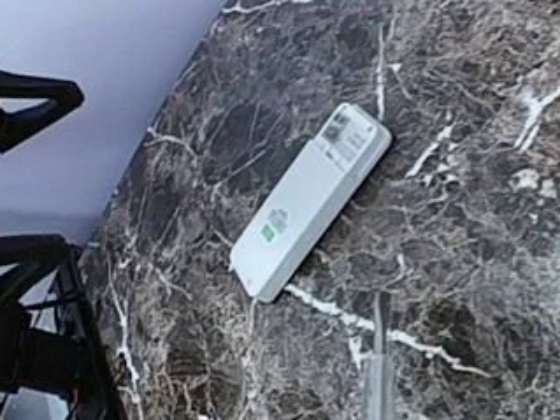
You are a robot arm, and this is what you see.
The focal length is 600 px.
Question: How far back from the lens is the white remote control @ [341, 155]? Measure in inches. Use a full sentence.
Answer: The white remote control @ [341, 155] appears at a camera distance of 14.6 inches.

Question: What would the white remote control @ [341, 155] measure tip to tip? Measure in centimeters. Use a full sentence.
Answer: The estimated length of the white remote control @ [341, 155] is 13.6 centimeters.

